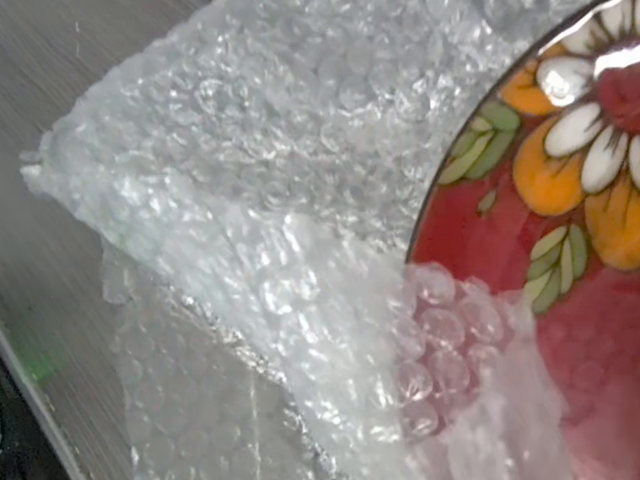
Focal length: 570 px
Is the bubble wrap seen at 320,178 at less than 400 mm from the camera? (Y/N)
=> Y
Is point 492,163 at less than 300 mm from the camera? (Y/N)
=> Y
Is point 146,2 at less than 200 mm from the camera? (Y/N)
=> N
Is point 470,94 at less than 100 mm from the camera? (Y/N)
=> N
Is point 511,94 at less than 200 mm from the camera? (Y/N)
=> Y
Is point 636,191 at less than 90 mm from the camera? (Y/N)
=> N
